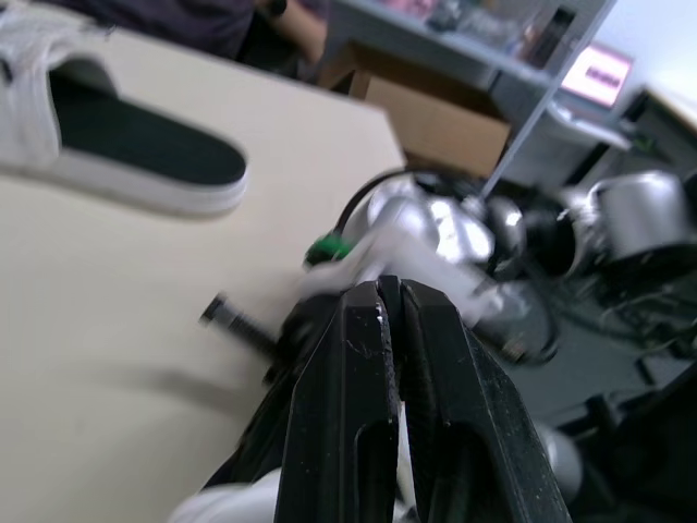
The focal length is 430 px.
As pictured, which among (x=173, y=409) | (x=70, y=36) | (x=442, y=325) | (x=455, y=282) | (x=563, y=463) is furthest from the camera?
(x=563, y=463)

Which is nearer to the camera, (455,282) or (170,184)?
(455,282)

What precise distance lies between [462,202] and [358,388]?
239 millimetres

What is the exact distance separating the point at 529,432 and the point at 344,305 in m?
0.036

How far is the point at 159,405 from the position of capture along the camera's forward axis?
0.205 m

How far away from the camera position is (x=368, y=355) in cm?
6.7

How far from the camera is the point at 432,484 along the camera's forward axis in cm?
6.2

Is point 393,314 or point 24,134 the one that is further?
point 24,134

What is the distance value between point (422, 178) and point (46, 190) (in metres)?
0.242

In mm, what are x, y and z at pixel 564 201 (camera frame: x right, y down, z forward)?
(159, -47, 318)

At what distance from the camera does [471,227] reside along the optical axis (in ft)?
0.901

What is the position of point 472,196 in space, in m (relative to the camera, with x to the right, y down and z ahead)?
(0.081, -0.044, 0.285)

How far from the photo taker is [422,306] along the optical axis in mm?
79

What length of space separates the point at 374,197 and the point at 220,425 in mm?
146

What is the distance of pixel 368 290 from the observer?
0.087 meters

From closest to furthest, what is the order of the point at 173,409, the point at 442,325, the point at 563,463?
the point at 442,325, the point at 173,409, the point at 563,463

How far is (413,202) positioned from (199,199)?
15.5cm

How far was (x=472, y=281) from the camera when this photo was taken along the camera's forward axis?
153 mm

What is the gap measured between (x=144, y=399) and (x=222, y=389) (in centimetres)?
3.7

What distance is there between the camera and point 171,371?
0.720ft

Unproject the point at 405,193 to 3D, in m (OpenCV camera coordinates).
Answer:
(0.033, -0.042, 0.256)

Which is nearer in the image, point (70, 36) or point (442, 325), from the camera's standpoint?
point (442, 325)

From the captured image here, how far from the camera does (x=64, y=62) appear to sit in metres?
0.297
